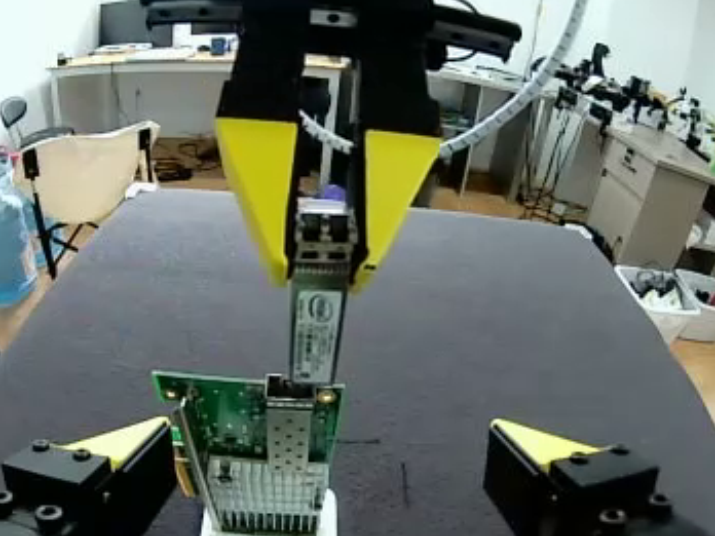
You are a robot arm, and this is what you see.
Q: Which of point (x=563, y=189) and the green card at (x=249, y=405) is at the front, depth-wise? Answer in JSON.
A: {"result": "green card at (x=249, y=405)"}
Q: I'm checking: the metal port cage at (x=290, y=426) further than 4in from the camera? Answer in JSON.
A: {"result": true}
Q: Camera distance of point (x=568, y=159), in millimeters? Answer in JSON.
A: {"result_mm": 2189}
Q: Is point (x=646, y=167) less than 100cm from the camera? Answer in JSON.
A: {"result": false}
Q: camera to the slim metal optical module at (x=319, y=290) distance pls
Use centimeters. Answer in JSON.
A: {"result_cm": 12.5}
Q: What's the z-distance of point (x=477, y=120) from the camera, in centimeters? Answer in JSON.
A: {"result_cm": 245.2}
